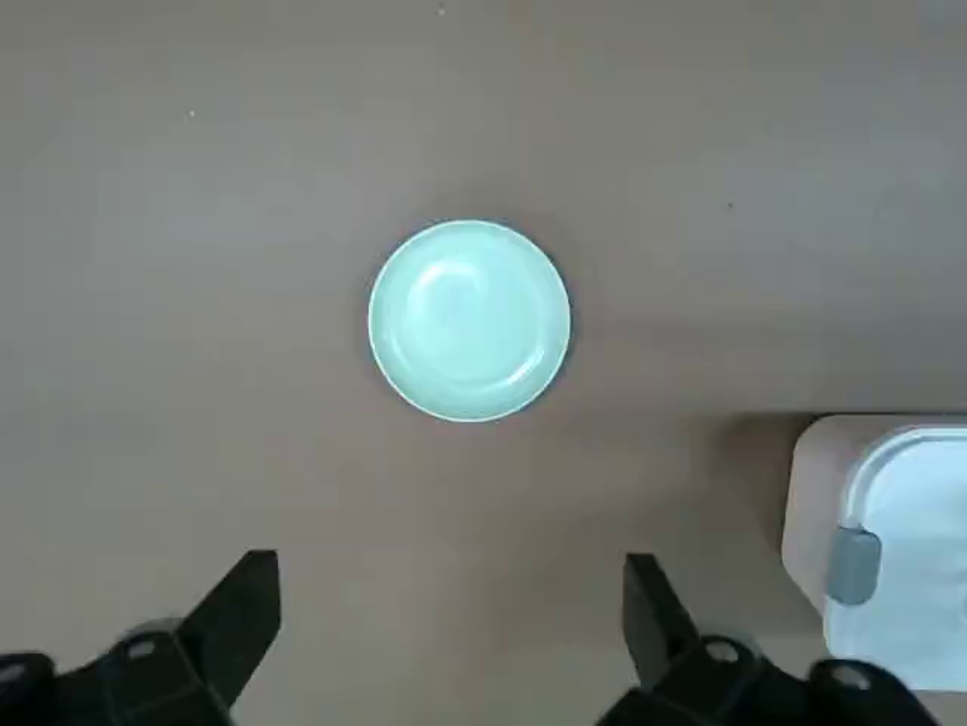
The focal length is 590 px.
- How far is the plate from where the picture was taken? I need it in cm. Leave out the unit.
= 59.4
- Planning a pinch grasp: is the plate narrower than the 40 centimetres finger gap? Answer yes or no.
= Yes
